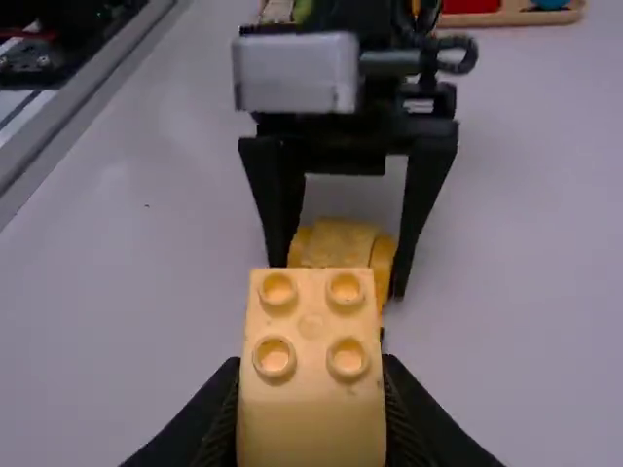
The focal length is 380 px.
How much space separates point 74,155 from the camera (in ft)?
1.073

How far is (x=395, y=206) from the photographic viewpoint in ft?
0.861

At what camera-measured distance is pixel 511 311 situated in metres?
0.206

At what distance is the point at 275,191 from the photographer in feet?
0.616

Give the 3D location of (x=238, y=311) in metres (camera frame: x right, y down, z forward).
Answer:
(-0.042, 0.042, 0.218)

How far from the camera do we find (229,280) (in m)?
0.233

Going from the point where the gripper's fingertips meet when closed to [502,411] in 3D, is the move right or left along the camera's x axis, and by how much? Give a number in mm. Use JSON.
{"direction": "right", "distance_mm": 87}

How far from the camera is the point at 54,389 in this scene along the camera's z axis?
0.196m

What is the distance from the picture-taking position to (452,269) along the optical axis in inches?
8.92

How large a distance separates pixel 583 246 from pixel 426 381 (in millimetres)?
135

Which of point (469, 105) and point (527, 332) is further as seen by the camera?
point (469, 105)

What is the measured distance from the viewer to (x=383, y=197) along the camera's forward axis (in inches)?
10.61

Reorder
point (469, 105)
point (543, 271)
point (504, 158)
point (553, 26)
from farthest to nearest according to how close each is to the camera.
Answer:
1. point (553, 26)
2. point (469, 105)
3. point (504, 158)
4. point (543, 271)

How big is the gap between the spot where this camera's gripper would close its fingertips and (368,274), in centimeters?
2.9

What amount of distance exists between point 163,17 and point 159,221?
352 millimetres

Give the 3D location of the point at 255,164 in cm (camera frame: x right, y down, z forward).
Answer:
(-2.8, -3.6, 18.6)

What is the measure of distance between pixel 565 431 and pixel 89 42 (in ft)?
1.570

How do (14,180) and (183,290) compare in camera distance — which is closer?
(183,290)

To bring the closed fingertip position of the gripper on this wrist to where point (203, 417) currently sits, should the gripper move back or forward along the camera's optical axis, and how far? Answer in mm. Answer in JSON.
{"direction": "back", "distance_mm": 31}

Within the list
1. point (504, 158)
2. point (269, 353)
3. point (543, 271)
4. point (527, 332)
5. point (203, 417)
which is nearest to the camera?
point (203, 417)

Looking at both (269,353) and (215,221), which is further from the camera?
(215,221)

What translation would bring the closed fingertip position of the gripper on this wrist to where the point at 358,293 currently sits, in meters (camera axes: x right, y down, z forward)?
(0.011, -0.021, 0.000)

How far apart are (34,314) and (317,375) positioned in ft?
0.723

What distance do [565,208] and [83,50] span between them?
0.433m

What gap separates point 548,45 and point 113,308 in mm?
470

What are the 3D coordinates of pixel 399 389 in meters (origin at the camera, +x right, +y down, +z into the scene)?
(0.017, 0.029, 0.073)

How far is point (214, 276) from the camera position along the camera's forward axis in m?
0.235
